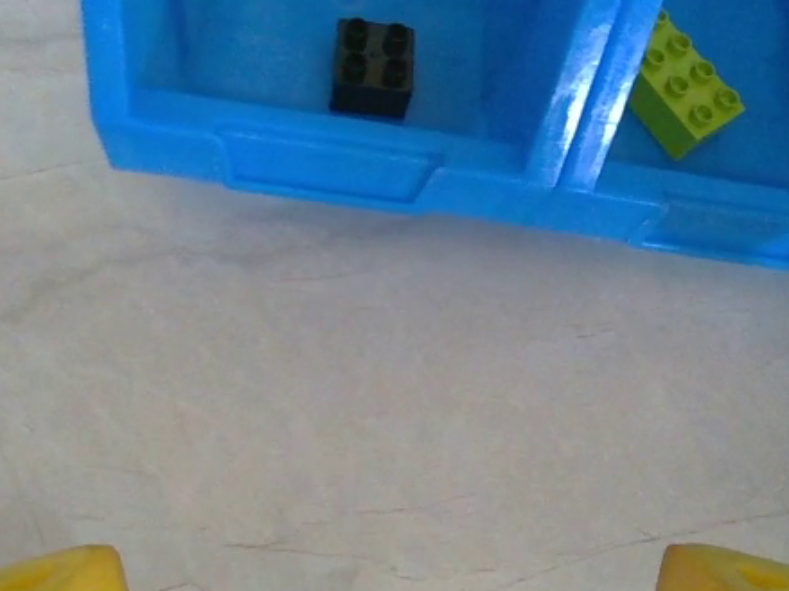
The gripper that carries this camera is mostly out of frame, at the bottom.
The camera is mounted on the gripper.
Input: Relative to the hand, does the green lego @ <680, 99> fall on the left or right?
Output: right
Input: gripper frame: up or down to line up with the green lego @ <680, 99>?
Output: Up.
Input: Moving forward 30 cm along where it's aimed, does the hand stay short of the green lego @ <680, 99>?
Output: Nope.
